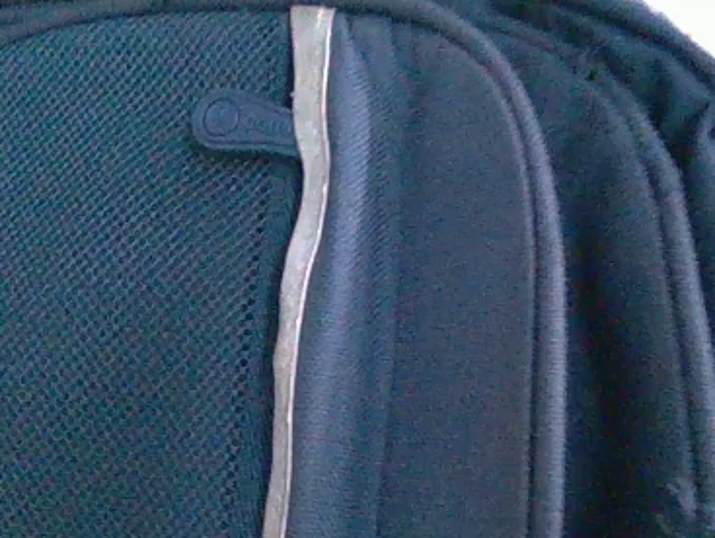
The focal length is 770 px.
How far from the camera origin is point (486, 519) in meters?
0.12

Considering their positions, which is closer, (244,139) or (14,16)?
(244,139)

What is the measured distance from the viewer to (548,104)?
0.518 feet

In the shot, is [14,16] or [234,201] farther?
[14,16]

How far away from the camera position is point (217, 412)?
141 millimetres

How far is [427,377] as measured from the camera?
13.3 cm

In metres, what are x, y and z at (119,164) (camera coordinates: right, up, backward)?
(-0.049, 0.022, -0.165)

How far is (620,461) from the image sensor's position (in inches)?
4.93

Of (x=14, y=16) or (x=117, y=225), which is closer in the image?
(x=117, y=225)

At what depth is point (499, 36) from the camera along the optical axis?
168 millimetres

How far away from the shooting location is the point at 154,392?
14.6 centimetres

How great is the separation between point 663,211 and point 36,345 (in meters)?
0.12

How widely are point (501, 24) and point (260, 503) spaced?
113 millimetres

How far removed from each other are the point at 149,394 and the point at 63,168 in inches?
2.17

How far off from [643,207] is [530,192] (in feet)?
0.08

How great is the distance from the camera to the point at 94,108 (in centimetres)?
17.3

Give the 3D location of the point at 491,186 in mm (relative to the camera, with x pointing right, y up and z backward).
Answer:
(24, 15, -138)

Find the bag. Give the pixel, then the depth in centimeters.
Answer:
[431, 289], 13.8 centimeters
